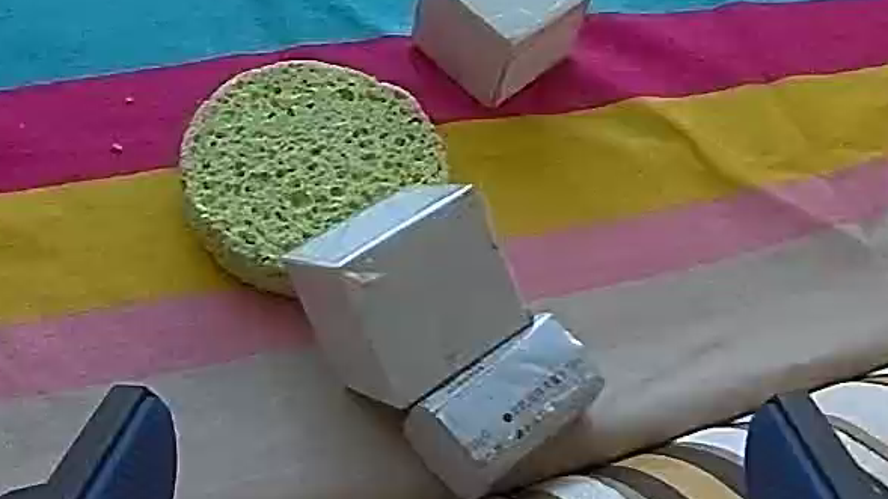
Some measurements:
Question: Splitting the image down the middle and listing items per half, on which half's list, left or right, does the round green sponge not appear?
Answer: right

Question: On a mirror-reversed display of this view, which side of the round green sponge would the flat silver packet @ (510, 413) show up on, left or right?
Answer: left

